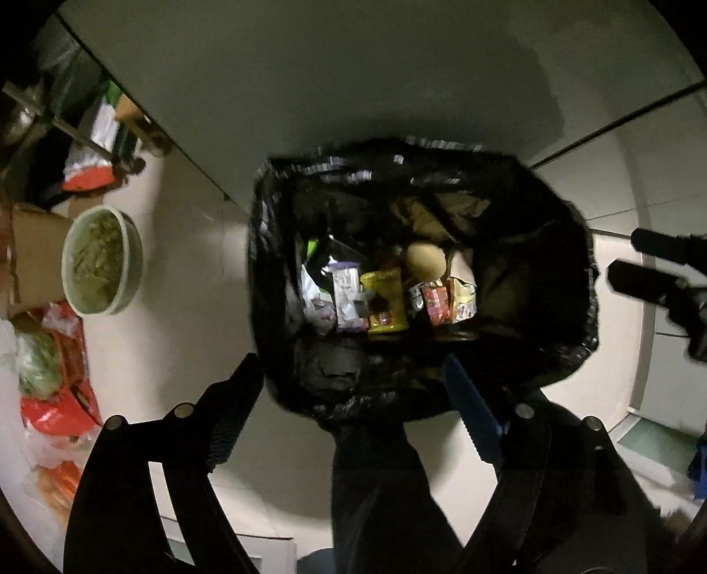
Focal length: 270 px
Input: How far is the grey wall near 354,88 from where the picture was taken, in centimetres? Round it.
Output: The grey wall near 354,88 sits about 14 centimetres away.
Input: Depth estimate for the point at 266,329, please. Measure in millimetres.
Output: The point at 266,329 sits about 196 millimetres away.
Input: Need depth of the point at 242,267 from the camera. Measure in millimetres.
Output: Looks like 571 millimetres.
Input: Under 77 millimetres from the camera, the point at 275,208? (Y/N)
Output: N
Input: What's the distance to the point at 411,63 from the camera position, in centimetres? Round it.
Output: Approximately 11 centimetres.
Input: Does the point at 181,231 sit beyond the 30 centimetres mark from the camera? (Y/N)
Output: Y
